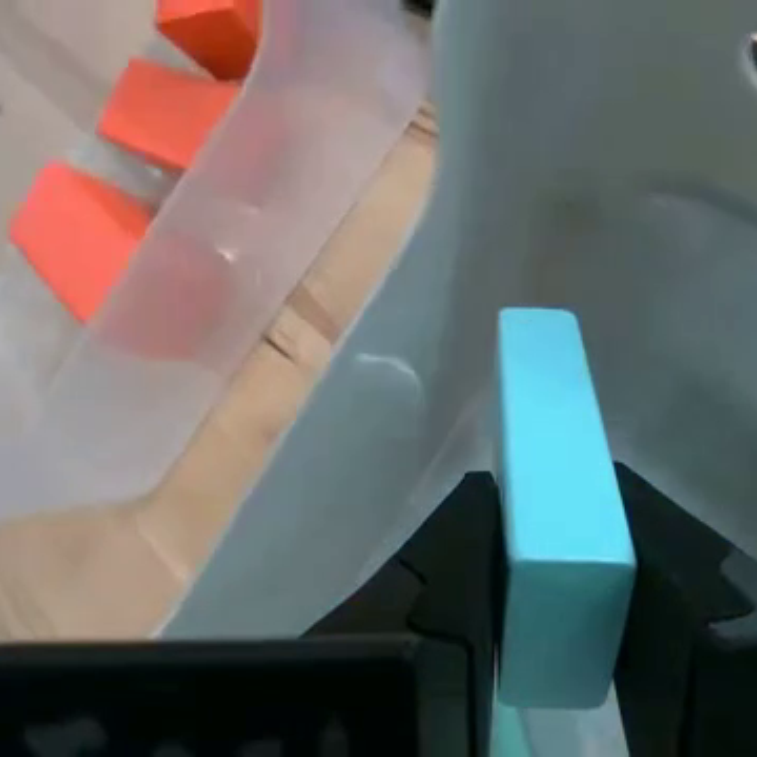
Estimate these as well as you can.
Input: What's the grasp width for the light blue block seen at x=564, y=524 (mm)? No need to be exact.
Output: approximately 14 millimeters
Input: What depth does the camera see the light blue block seen at x=564, y=524 at (mm)? No need to be exact.
Output: approximately 78 millimeters
